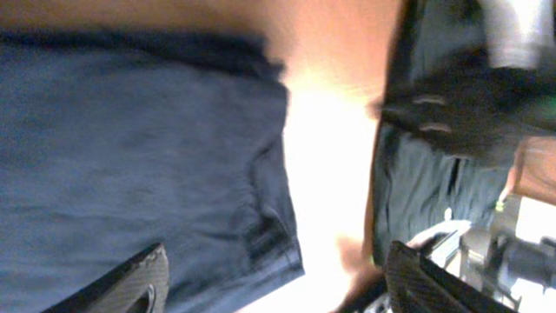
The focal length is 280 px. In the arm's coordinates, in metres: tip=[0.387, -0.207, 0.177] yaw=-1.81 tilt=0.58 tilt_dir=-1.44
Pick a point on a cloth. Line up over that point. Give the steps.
Cloth: at (143, 112)
Going straight down, the gripper lands at: (167, 148)
Offset right in the image ≈ -0.016 m
Offset up in the image ≈ 0.032 m
Image right, in the arm's axes = (cos(yaw), sin(yaw)) = (cos(-1.81), sin(-1.81)) = (-0.237, -0.972)
Image up, in the arm's axes = (-sin(yaw), cos(yaw)) = (0.972, -0.237)
Move = offset right · image right + offset up · image up = -0.016 · (-0.237, -0.972) + 0.032 · (0.972, -0.237) = (0.035, 0.008) m
Target = tip + move = (0.387, -0.207) + (0.035, 0.008) = (0.422, -0.199) m
Distance to move = √(0.035² + 0.008²) = 0.036 m
Already lined up (within 0.02 m)? 0.036 ≥ 0.02, so no
